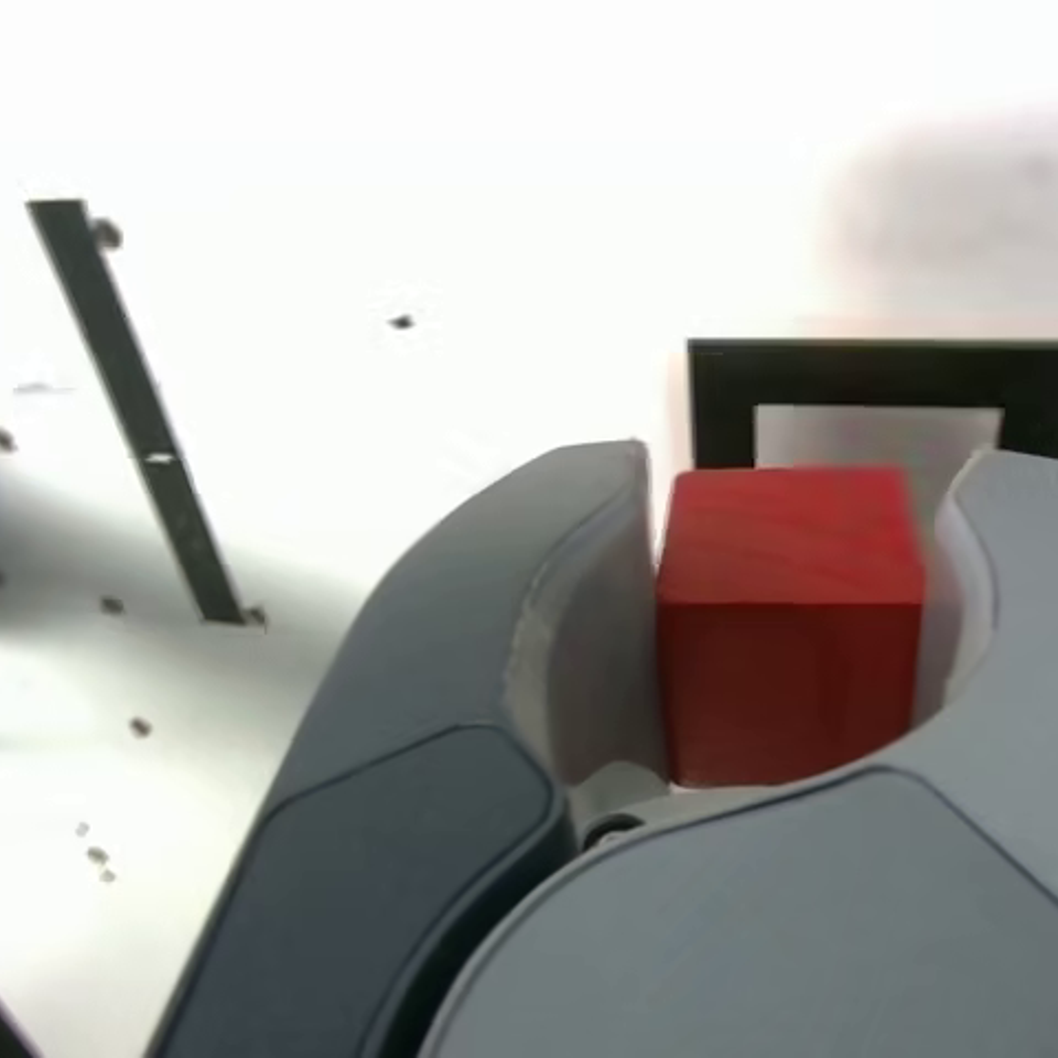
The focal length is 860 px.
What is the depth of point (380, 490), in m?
0.270
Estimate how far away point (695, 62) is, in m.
0.190
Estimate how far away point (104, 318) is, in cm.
25.9
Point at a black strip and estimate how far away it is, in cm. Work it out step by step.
Location: (135, 437)
Opposite edges: (53, 201), (221, 620)
Apparent size = √((221 − 53)² + (620 − 201)²) = 451 px
Real size ≈ 14.7 cm
Depth = focal length × real size / apparent size = 860 × 14.7 / 451 = 28.0 cm
